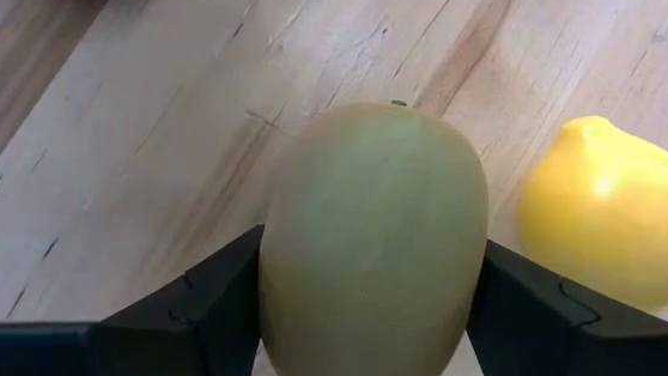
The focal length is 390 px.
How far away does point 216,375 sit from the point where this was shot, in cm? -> Its depth is about 6.7 cm.
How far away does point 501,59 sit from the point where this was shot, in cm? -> Its depth is about 12.5 cm.
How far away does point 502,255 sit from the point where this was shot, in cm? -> Its depth is about 8.7 cm.
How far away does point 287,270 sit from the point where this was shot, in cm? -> Its depth is about 7.9 cm.
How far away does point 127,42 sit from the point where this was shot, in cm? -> Its depth is about 10.4 cm.
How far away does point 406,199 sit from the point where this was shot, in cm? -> Its depth is about 7.7 cm.
